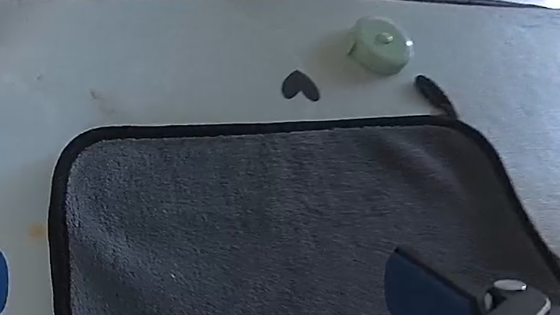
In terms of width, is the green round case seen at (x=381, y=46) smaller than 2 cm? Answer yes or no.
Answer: No.
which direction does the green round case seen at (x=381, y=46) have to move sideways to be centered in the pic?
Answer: Left.
